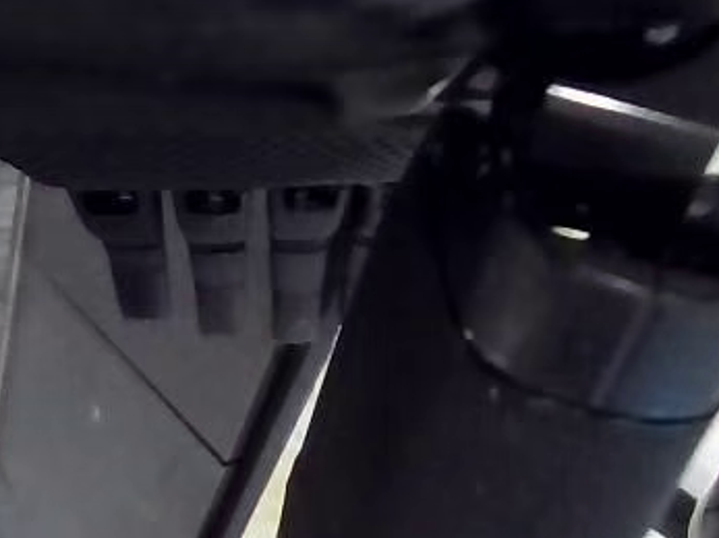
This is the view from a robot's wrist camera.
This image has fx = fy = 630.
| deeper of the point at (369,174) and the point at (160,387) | The point at (160,387) |
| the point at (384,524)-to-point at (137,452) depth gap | 47.0 cm |
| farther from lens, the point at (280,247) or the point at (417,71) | The point at (280,247) |
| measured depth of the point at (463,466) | 5.6 cm |
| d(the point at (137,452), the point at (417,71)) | 54.6 cm |
